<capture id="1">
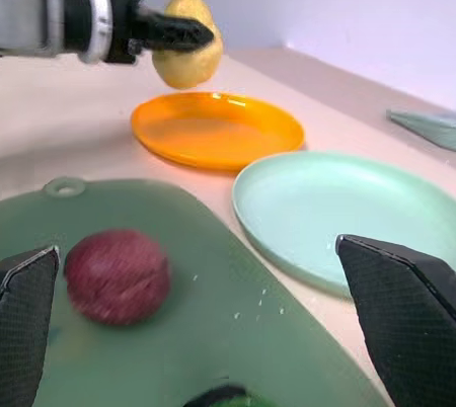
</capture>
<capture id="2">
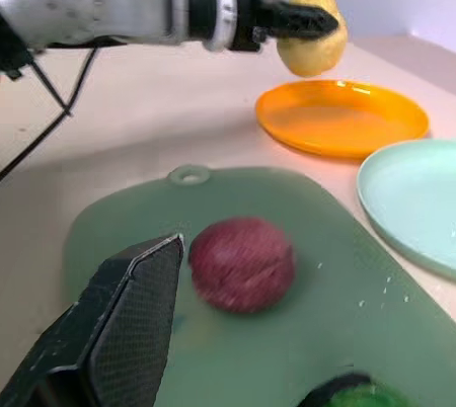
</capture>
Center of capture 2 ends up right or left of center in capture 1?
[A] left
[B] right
[A]
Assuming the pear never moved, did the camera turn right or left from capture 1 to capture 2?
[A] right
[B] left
[B]
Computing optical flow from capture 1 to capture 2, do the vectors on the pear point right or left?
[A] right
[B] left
[A]
